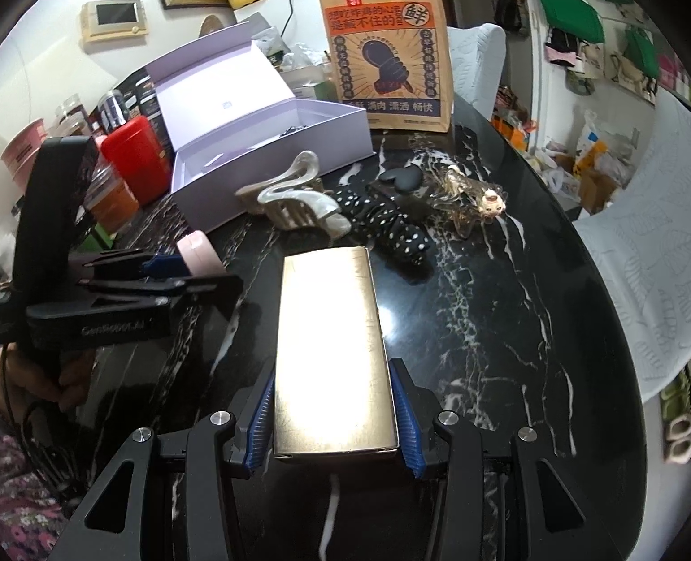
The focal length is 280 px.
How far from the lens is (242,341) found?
0.163 metres

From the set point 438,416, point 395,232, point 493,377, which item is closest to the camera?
point 438,416

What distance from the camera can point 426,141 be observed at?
0.309 metres

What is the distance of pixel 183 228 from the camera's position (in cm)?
28.2

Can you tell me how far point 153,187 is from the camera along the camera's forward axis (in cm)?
36.7

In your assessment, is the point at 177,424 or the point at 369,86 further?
the point at 369,86

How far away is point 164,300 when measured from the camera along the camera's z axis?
11.1 cm

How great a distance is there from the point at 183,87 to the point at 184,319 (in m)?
0.470

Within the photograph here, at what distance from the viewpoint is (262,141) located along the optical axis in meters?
0.416

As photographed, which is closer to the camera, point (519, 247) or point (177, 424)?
point (177, 424)

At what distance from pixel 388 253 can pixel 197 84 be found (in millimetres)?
494

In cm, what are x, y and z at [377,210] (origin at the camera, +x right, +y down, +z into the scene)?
(2.1, -4.7, 18.0)

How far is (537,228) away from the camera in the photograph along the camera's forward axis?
0.595 ft

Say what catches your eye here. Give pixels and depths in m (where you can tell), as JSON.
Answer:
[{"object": "clear wrapped trinket", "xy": [471, 196]}, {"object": "pink case", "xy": [199, 252], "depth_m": 0.160}, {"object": "polka-dot scrunchie", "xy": [385, 223], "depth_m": 0.177}, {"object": "printed paper bag", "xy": [385, 62], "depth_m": 0.274}, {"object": "red canister", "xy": [136, 158], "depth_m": 0.321}, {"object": "brown cardboard box", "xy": [332, 344], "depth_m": 0.103}]

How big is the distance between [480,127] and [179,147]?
0.470m

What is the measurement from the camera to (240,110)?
37.6 centimetres

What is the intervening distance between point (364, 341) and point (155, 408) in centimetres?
15.1

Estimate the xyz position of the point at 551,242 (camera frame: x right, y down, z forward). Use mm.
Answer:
(160, -31, 169)
